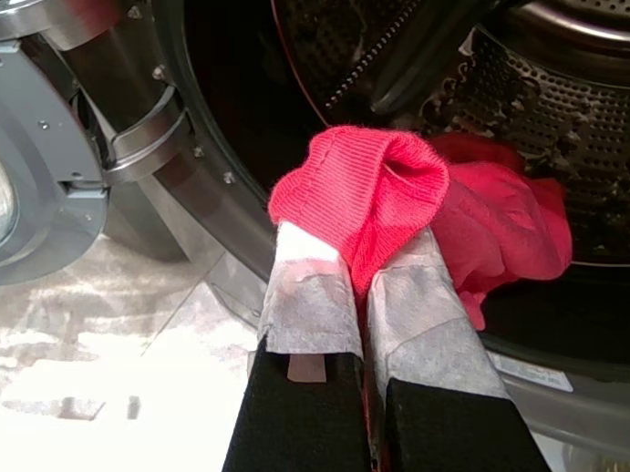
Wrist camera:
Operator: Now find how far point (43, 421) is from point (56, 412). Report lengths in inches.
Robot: ~0.9 inches.
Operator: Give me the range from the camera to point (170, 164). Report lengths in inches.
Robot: ~20.1 inches.
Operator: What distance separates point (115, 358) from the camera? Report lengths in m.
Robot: ~0.945 meters.
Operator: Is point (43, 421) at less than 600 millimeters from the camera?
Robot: No.
